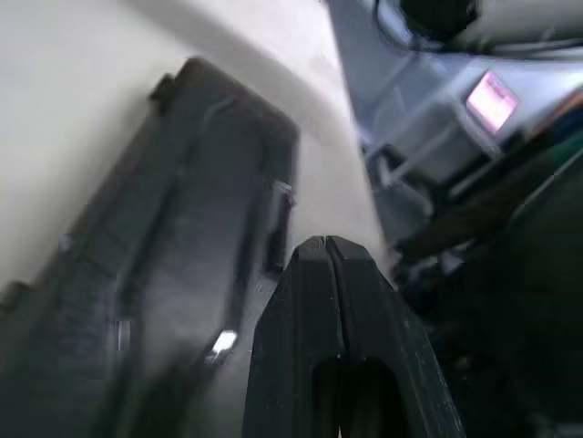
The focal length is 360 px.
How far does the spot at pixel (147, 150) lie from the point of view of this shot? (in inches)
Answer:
About 6.0 inches.
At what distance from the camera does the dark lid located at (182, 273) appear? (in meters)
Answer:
About 0.136 meters.
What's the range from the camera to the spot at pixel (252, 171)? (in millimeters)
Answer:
About 193 millimeters.
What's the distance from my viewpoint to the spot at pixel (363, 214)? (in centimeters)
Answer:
About 30.2 centimeters.
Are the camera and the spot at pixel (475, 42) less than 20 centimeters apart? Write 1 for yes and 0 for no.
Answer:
0
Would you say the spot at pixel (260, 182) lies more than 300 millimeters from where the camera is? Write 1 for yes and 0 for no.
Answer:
0
